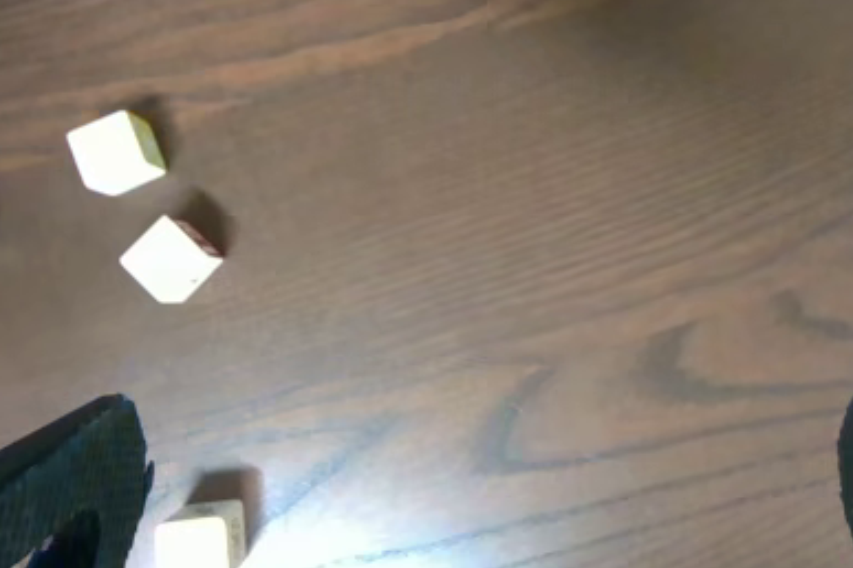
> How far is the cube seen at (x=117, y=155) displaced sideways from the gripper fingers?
Around 17.8 cm left.
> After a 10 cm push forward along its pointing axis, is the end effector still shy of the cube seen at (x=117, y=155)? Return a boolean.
True
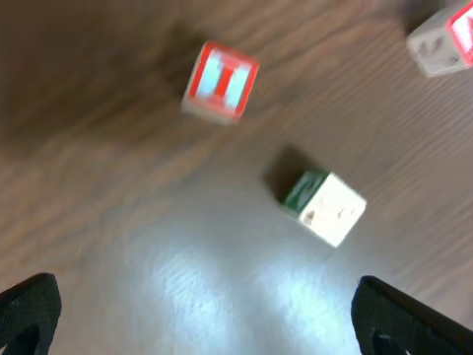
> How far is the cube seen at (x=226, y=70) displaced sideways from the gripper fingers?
Around 1.2 cm right.
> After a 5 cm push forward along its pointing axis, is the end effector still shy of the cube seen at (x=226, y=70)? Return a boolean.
True
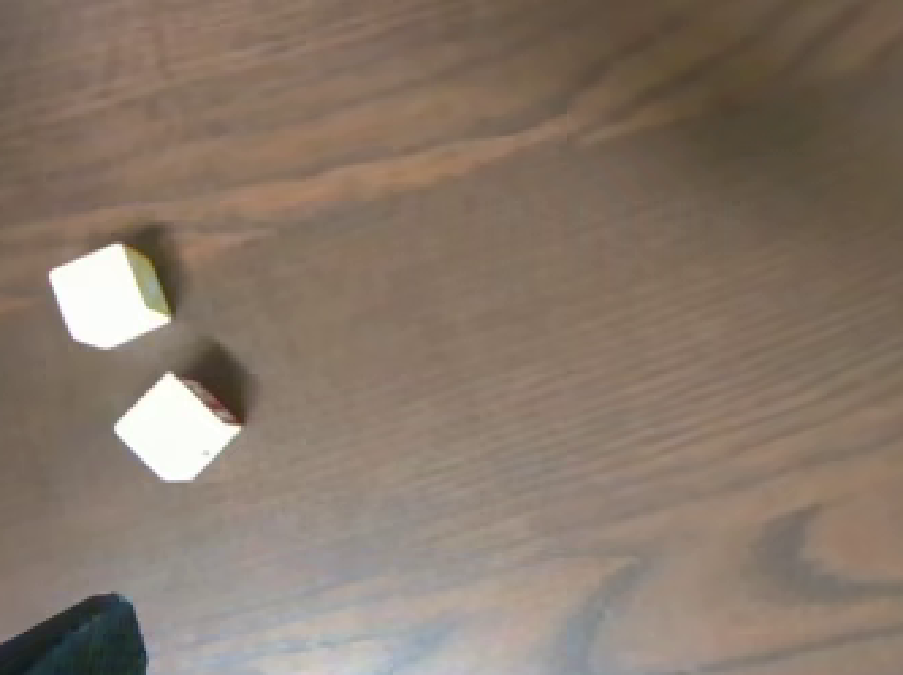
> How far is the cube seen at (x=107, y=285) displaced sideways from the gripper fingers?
Around 18.1 cm left.
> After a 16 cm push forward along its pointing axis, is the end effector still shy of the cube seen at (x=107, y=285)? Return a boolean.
True
